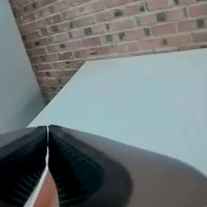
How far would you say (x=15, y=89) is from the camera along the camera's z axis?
29.35 inches

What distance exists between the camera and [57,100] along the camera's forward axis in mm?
539

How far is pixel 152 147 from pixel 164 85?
23.9cm

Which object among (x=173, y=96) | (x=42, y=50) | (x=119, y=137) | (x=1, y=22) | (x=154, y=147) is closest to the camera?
(x=154, y=147)

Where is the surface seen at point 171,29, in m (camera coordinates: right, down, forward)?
(0.330, -0.304, 0.622)

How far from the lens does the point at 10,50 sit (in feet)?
2.19

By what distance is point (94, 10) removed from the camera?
615 mm

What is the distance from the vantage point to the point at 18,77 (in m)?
0.75

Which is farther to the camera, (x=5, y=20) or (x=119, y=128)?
(x=5, y=20)

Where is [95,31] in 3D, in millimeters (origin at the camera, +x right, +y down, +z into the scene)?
(-26, -355, 686)

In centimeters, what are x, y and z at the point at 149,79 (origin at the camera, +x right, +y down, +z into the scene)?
(16.9, -7.9, 55.6)

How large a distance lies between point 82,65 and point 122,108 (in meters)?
0.47

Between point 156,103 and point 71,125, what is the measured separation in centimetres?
24.8

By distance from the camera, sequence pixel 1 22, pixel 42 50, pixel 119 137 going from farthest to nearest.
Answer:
pixel 42 50 > pixel 1 22 > pixel 119 137

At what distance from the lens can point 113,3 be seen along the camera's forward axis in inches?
22.99

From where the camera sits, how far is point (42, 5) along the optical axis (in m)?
0.63

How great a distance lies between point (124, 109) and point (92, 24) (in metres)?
0.46

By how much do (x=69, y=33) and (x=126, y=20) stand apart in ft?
1.02

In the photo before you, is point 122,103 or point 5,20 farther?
point 5,20

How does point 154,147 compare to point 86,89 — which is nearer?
point 154,147

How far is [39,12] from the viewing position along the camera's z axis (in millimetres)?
657

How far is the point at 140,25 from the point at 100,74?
0.29 m

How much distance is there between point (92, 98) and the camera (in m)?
0.53
